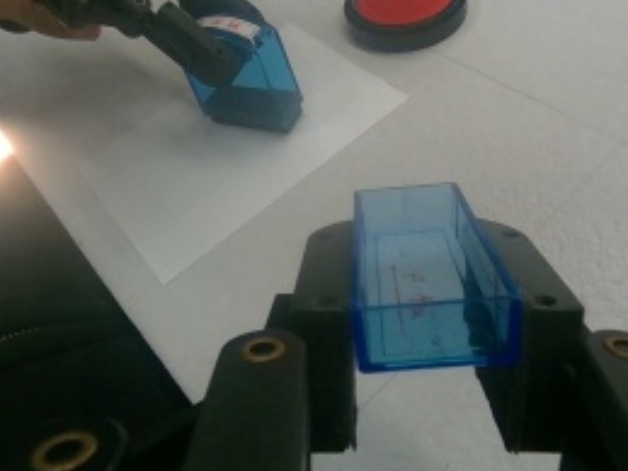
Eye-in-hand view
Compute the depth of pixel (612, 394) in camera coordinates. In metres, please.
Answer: Roughly 0.059 m.
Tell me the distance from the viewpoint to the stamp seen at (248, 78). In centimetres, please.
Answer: The stamp seen at (248, 78) sits about 25.5 cm away.
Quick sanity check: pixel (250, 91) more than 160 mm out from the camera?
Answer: Yes
